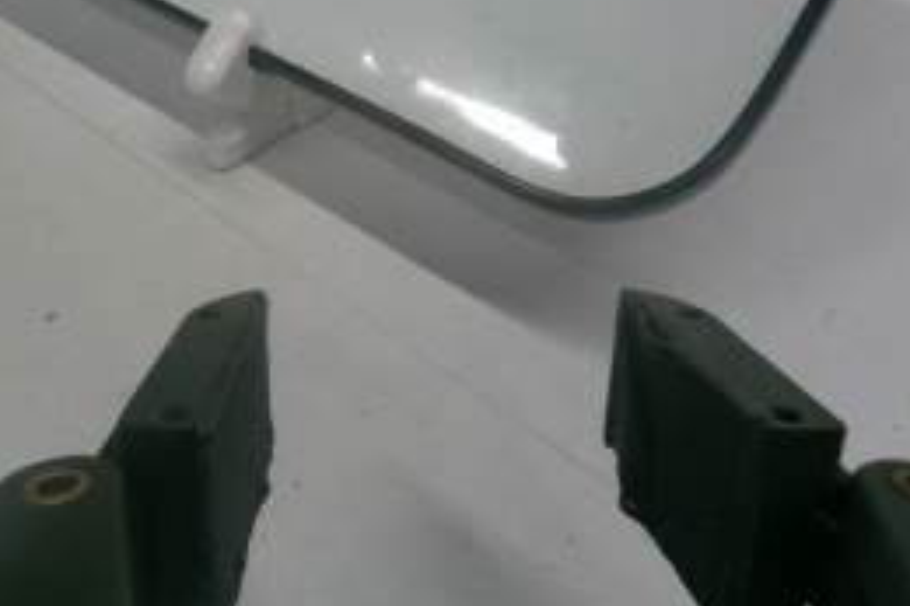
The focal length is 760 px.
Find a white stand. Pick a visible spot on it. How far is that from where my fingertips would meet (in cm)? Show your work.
Where the fingertips would meet: pixel (433, 352), depth ≈ 11.2 cm
White stand: pixel (278, 106), depth ≈ 20.3 cm
Ahead = object depth - fingertip depth = 20.3 - 11.2 = 9.1 cm
Right of the fingertips ≈ -3.4 cm
Down from the fingertips ≈ -6.0 cm
Total distance = √(ahead² + right² + down²) = √(9.1² + (-3.4)² + (-6.0)²) = 11.4 cm
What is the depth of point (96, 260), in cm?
18.5
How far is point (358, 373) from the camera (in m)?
0.163
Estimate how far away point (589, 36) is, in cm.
15.2
